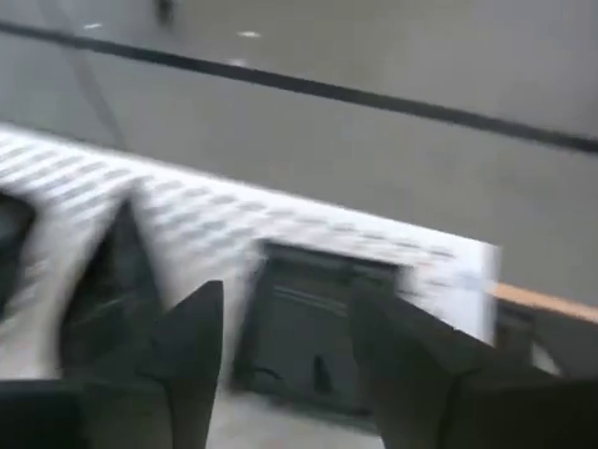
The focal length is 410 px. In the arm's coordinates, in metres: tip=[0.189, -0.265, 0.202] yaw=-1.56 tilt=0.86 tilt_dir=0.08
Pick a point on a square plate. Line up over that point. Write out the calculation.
Square plate: pixel (315, 331)
Spot straight below the gripper: (289, 348)
Offset right in the image: about 0.012 m
Offset up in the image: about 0.007 m
Image right, in the arm's axes = (cos(yaw), sin(yaw)) = (cos(-1.56), sin(-1.56)) = (0.011, -1.000)
Image up, in the arm's axes = (-sin(yaw), cos(yaw)) = (1.000, 0.011)
Move = offset right * image right + offset up * image up = 0.012 * (0.011, -1.000) + 0.007 * (1.000, 0.011) = (0.007, -0.012) m
New position = tip + move = (0.189, -0.265) + (0.007, -0.012) = (0.196, -0.277) m
Length of the move = sqrt(0.007^2 + (-0.012)^2) = 0.014 m
Already lined up (within 0.02 m)? 0.014 < 0.02, so yes
